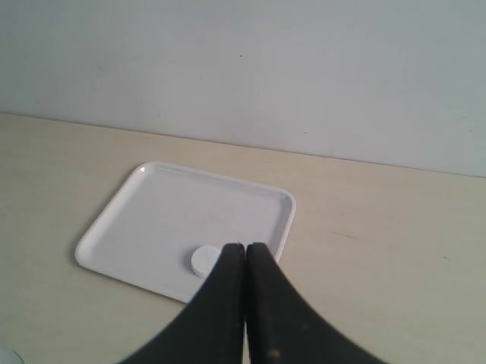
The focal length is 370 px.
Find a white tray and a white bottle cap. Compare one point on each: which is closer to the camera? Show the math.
White tray: pixel (171, 208), depth ~ 56.7 cm
White bottle cap: pixel (205, 257), depth ~ 49.7 cm
Comparison: 49.7 < 56.7
Answer: white bottle cap
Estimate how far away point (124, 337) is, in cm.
42.3
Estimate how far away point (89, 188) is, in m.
0.593
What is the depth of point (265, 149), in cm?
65.1
